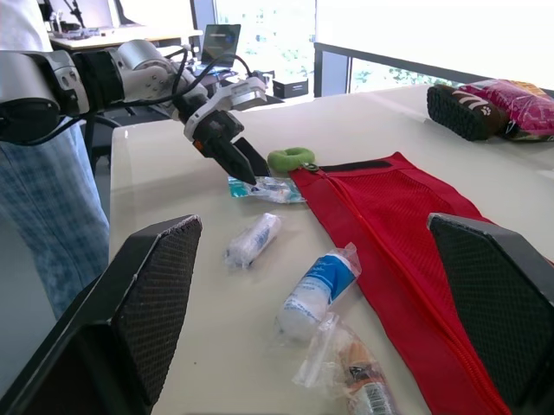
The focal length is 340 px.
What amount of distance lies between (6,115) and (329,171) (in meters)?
0.368

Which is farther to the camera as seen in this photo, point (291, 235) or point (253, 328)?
point (291, 235)

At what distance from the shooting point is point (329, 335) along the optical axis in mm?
259

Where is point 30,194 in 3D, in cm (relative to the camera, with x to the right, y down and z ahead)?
(-48.1, -2.5, 64.4)

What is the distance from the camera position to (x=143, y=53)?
40.1 cm

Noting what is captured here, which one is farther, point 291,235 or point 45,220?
point 45,220

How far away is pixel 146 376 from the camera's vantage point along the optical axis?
6.5 cm

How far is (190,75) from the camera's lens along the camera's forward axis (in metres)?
0.433

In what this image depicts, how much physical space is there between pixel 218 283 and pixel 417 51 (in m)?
1.029

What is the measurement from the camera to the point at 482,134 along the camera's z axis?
1.773ft

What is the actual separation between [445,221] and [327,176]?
354mm

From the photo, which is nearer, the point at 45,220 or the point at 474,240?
the point at 474,240

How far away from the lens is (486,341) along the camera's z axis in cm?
7.5

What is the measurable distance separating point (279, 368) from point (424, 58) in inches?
41.72

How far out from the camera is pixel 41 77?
340 mm

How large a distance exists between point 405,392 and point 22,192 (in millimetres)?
732

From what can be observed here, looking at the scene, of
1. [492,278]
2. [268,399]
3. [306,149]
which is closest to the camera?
[492,278]

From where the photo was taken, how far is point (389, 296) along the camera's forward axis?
0.930ft

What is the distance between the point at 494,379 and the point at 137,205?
17.19 inches

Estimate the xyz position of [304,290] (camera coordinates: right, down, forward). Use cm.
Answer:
(2.1, 6.7, 27.3)

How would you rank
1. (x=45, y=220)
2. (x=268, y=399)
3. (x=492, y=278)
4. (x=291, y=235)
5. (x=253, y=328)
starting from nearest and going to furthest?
(x=492, y=278)
(x=268, y=399)
(x=253, y=328)
(x=291, y=235)
(x=45, y=220)

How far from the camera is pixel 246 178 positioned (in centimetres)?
41.7

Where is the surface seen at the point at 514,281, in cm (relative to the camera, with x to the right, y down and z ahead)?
(4.6, 1.5, 6.5)
